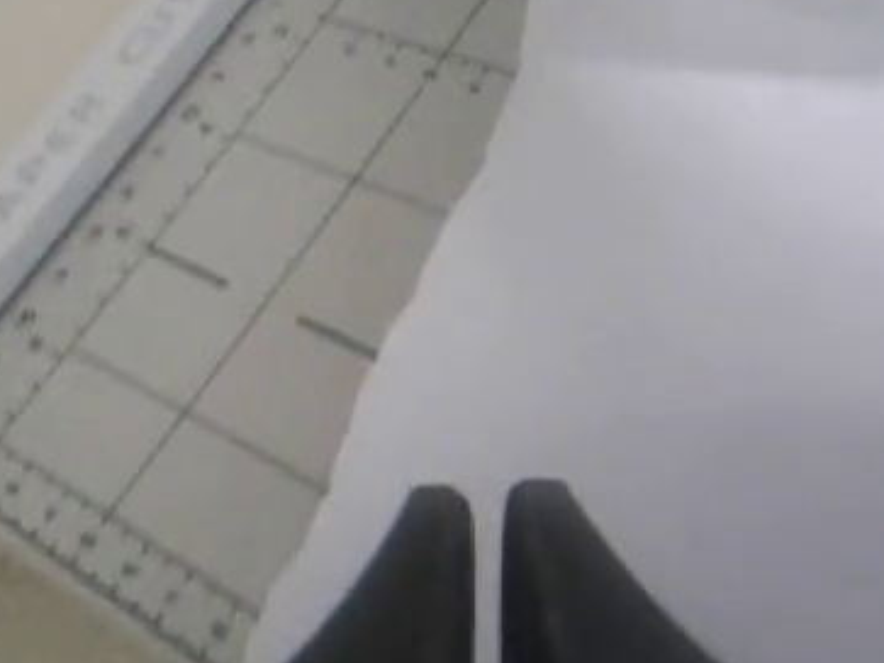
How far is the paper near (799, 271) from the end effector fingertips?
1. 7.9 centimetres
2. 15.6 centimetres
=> 1.
